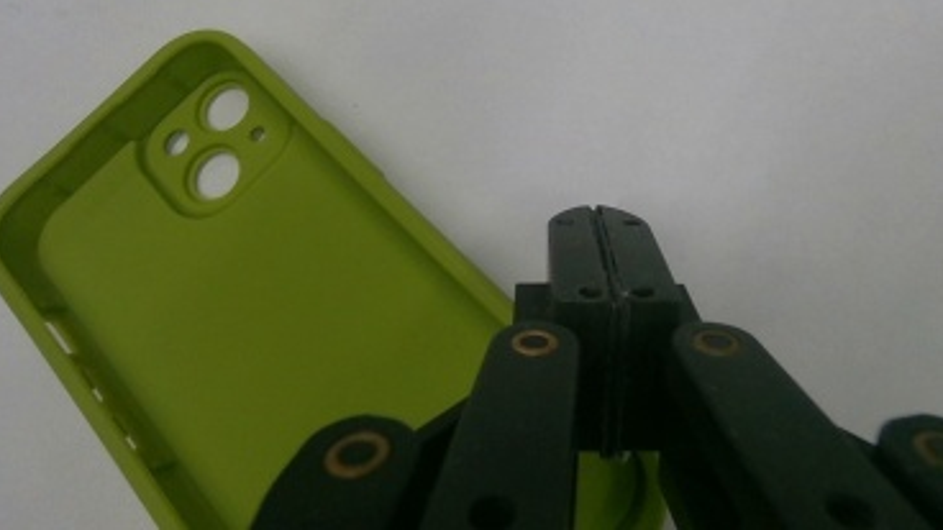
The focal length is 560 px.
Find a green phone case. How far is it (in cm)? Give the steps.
Position in the image: (249, 308)
Endpoints: (93, 424), (372, 168)
Apparent size = √((372 − 93)² + (424 − 168)²) = 379 px
True size ≈ 7.8 cm
Depth = focal length × true size / apparent size = 560 × 7.8 / 379 = 11.5 cm
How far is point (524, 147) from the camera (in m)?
0.13
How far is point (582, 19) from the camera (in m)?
0.13
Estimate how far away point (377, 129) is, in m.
0.13
